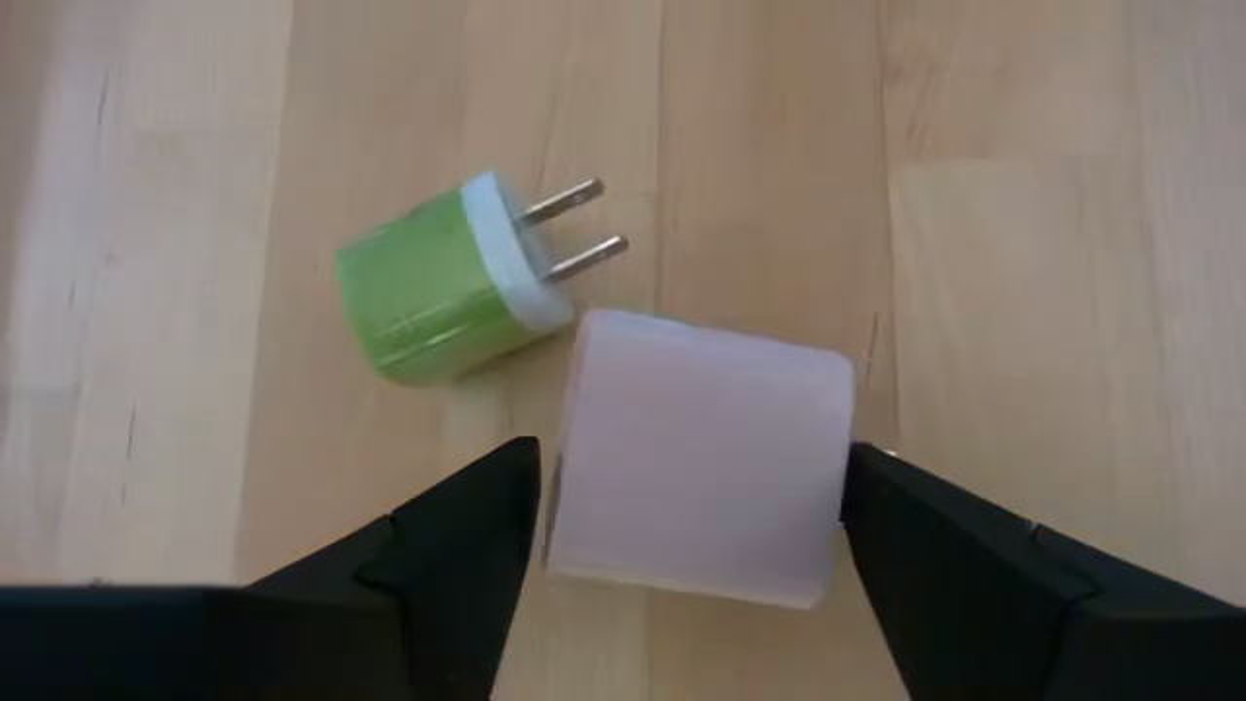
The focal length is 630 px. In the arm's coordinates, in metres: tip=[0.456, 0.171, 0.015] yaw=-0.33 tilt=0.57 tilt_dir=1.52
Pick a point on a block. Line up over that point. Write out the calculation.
Block: pixel (701, 452)
Spot straight below the gripper: (686, 466)
Offset right in the picture ~ 0.004 m
Offset up in the picture ~ 0.001 m
Picture right, in the arm's axes = (cos(yaw), sin(yaw)) = (cos(-0.33), sin(-0.33)) = (0.946, -0.324)
Picture up, in the arm's axes = (-sin(yaw), cos(yaw)) = (0.324, 0.946)
Move = offset right * picture right + offset up * picture up = 0.004 * (0.946, -0.324) + 0.001 * (0.324, 0.946) = (0.004, 0.000) m
Target = tip + move = (0.456, 0.171) + (0.004, 0.000) = (0.460, 0.171) m
Distance to move = sqrt(0.004**2 + 0.000**2) = 0.004 m
Already lined up (within 0.02 m)? 0.004 < 0.02, so yes
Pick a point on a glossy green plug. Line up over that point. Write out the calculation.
Glossy green plug: pixel (439, 291)
Spot straight below the gripper: (686, 466)
Offset right in the picture ~ -0.041 m
Offset up in the picture ~ 0.030 m
Picture right, in the arm's axes = (cos(yaw), sin(yaw)) = (cos(-0.33), sin(-0.33)) = (0.946, -0.324)
Picture up, in the arm's axes = (-sin(yaw), cos(yaw)) = (0.324, 0.946)
Move = offset right * picture right + offset up * picture up = -0.041 * (0.946, -0.324) + 0.030 * (0.324, 0.946) = (-0.029, 0.042) m
Target = tip + move = (0.456, 0.171) + (-0.029, 0.042) = (0.427, 0.213) m
Distance to move = sqrt((-0.029)**2 + 0.042**2) = 0.051 m
Already lined up (within 0.02 m)? 0.051 >= 0.02, so no
